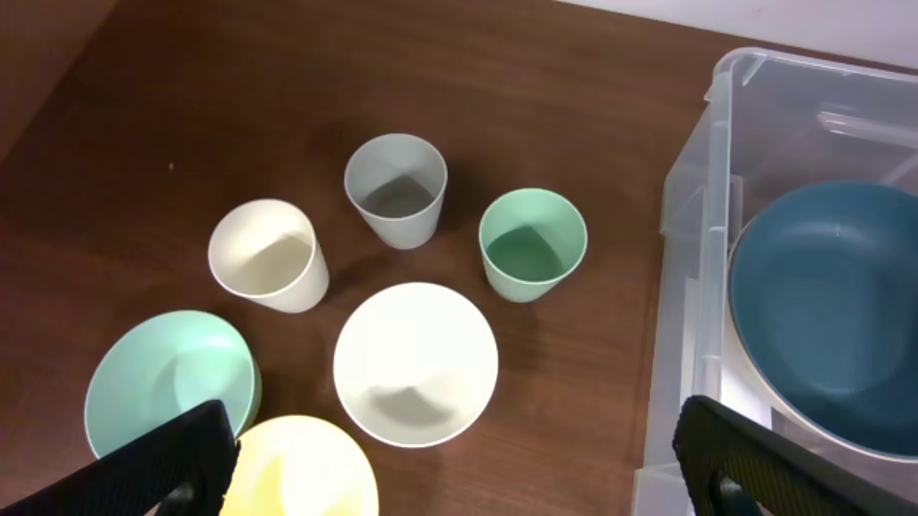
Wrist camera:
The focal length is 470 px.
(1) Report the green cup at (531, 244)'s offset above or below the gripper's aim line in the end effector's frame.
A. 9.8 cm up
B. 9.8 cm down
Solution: B
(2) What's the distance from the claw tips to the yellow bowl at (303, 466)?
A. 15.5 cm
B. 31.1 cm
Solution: B
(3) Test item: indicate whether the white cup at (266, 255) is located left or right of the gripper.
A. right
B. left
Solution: B
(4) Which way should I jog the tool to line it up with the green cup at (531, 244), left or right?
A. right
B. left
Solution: A
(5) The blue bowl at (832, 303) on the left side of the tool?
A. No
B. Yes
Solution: A
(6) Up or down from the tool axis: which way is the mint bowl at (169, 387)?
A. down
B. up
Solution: A
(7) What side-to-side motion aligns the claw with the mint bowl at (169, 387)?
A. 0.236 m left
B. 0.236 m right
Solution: A
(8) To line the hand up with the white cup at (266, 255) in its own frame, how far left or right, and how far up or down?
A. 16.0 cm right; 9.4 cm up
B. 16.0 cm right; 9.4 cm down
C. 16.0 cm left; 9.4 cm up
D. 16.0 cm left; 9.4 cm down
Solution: D
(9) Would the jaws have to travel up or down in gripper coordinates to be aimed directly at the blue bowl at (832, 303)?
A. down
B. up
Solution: A
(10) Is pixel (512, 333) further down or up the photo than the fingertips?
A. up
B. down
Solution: A
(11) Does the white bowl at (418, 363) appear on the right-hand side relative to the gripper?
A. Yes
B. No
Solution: B
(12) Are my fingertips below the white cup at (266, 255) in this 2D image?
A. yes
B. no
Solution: A
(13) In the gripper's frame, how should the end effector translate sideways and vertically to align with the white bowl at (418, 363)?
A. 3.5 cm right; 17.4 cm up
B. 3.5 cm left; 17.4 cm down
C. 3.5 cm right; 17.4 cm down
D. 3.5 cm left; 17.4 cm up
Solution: B
